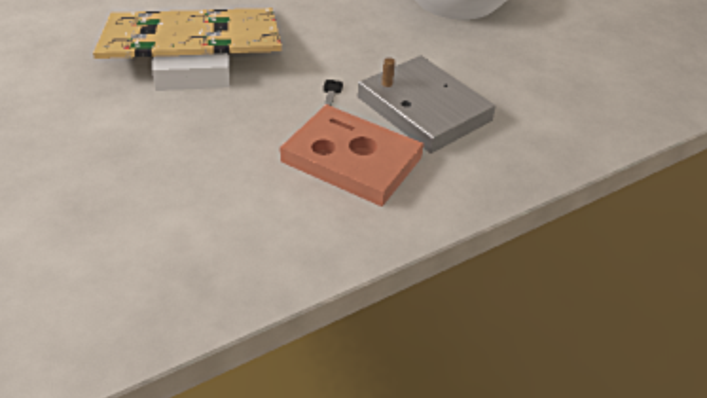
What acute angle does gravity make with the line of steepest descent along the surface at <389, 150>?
Approximately 90°.
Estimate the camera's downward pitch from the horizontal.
Approximately 45°.
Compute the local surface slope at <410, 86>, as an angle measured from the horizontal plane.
Approximately 0°.
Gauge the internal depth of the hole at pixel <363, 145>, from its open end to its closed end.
Approximately 1.3 centimeters.
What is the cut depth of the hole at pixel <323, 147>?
Approximately 1.2 centimeters.
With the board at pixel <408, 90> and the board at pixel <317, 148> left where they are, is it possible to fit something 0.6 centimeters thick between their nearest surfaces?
Yep.
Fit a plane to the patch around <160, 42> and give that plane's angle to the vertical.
Approximately 79°.
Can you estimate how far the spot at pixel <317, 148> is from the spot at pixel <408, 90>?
Approximately 11.4 centimeters.
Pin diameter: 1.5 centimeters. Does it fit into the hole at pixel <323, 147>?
Yep.
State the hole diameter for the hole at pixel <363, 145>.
Approximately 2.5 centimeters.
